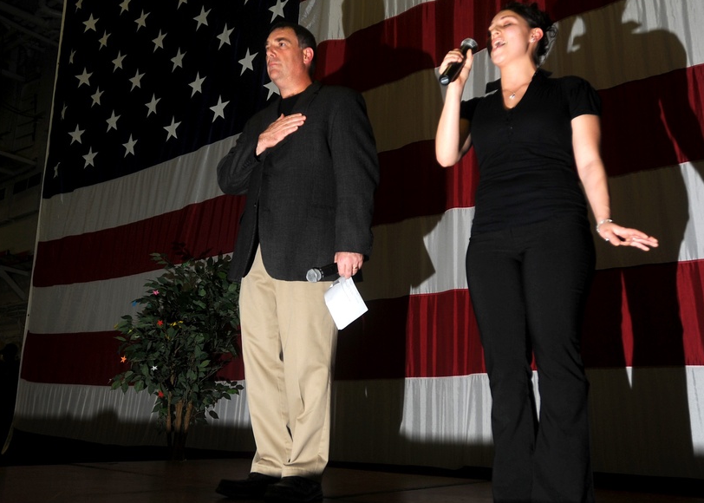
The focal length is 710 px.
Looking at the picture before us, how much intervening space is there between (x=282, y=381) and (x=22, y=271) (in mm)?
8699

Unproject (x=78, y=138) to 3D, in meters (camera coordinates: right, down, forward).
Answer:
(-1.89, -0.78, 4.92)

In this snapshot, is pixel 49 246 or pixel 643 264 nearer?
pixel 643 264

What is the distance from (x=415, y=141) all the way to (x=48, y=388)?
3.07 meters

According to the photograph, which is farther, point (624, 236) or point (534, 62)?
point (534, 62)

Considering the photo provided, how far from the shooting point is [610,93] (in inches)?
99.1

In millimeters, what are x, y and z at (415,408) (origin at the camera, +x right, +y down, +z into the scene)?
(251, 617, 2805)

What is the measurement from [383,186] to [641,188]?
3.61ft

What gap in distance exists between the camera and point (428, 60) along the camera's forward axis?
10.1 ft

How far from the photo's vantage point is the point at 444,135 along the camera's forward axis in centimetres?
170

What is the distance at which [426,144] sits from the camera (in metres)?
2.98

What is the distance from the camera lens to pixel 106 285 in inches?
173

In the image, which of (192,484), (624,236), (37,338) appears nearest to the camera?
(624,236)

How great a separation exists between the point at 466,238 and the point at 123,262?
2416mm

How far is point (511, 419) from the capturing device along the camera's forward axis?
55.9 inches

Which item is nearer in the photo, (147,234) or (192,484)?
(192,484)

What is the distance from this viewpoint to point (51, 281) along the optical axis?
4.85 meters

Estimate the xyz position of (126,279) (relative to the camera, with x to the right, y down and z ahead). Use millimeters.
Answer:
(-1343, 166, 4268)

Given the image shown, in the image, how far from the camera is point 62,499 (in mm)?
1762

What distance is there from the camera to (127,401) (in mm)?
4102

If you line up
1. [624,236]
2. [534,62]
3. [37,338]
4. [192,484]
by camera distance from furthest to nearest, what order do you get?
[37,338]
[192,484]
[534,62]
[624,236]

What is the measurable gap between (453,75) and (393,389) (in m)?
1.58

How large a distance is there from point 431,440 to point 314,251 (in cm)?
123
